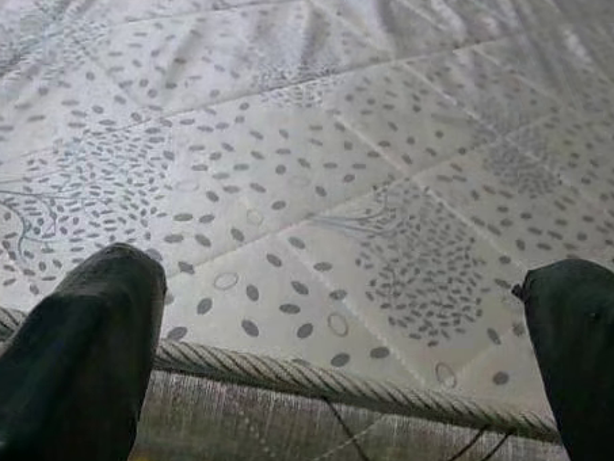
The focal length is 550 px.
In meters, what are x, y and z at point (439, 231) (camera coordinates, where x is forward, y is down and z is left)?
(0.295, 0.001, -0.071)

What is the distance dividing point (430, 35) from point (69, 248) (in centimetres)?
36.0

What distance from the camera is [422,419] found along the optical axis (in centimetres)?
21.6

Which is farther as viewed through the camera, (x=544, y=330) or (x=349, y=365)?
(x=349, y=365)

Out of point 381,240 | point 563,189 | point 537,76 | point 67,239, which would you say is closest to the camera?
point 67,239

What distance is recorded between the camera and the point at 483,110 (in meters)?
0.403

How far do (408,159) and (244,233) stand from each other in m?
0.126

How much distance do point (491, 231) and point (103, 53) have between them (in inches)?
9.86

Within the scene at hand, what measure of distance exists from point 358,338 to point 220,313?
5.9 cm

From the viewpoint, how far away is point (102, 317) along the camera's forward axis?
0.072 m

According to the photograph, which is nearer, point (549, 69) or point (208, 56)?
point (208, 56)

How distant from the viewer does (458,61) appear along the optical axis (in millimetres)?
451

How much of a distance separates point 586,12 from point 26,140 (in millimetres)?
616

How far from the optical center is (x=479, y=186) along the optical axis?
1.097 ft

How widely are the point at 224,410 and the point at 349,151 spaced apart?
17.5 cm

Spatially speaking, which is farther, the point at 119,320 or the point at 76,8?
the point at 76,8

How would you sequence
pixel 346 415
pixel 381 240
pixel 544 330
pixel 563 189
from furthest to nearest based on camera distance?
pixel 563 189, pixel 381 240, pixel 346 415, pixel 544 330

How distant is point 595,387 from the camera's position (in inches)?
3.08

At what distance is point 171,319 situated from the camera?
21.8cm

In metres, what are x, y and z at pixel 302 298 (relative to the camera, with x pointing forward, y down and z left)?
(0.241, 0.030, 0.002)

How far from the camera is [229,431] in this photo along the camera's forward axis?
0.685 ft

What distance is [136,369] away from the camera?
83mm

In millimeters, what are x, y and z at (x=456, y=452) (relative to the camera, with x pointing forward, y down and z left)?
(218, 89, -60)
